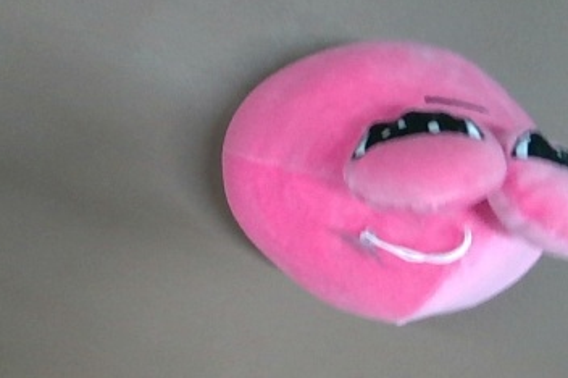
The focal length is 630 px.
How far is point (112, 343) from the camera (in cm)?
43.2
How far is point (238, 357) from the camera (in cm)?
43.7
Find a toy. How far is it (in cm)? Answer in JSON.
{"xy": [391, 180], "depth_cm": 23.8}
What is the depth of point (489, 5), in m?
0.404
